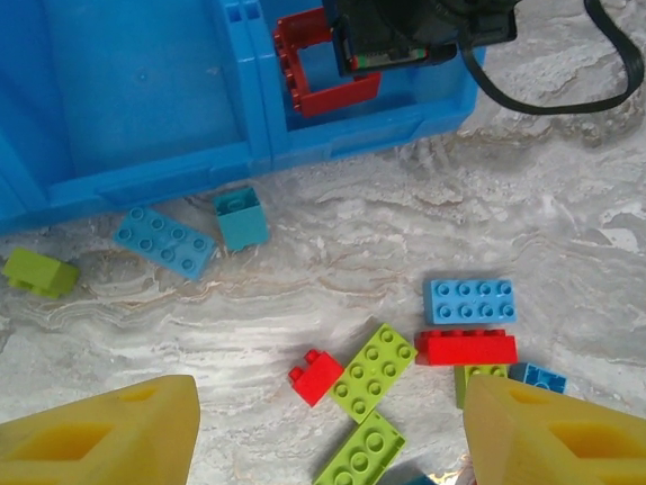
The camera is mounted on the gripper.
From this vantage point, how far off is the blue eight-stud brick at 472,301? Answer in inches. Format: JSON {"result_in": 12.7}
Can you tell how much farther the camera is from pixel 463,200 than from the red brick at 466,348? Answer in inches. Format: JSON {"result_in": 2.3}
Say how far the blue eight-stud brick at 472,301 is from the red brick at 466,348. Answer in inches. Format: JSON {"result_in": 1.5}
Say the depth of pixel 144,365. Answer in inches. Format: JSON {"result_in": 12.0}
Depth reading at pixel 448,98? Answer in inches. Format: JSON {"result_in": 12.5}
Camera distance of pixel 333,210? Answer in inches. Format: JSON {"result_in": 13.6}
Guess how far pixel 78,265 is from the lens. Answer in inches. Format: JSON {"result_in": 12.4}
